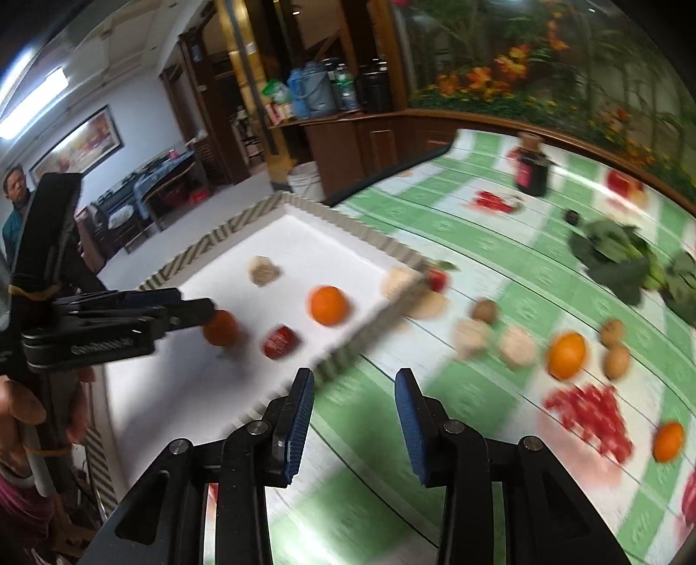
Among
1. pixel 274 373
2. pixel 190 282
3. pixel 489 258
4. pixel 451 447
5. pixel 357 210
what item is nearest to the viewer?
pixel 451 447

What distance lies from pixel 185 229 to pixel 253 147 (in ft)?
6.69

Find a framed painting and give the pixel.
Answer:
[78, 146]

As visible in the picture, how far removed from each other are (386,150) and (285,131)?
2.943 ft

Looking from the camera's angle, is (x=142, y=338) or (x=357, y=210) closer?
(x=142, y=338)

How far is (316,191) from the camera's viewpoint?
5.675 ft

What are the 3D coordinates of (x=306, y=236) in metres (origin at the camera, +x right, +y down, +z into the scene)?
(-0.049, -0.082, 0.292)

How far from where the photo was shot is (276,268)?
0.27 metres

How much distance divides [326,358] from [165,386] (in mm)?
163

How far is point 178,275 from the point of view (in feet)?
0.88

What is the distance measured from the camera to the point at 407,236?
277mm

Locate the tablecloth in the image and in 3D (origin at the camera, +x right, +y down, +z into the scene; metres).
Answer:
(479, 244), at (0.133, -0.067, 0.248)

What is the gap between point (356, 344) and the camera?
0.573ft

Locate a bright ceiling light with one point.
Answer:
(33, 102)

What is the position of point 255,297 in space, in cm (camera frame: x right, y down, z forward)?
(-9.0, -1.2, 24.5)

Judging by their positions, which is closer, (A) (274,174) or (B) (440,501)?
(B) (440,501)

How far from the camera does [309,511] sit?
0.405 ft

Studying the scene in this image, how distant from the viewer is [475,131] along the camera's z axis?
404 mm

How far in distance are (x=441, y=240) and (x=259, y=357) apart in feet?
0.69

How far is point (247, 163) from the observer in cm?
348.7
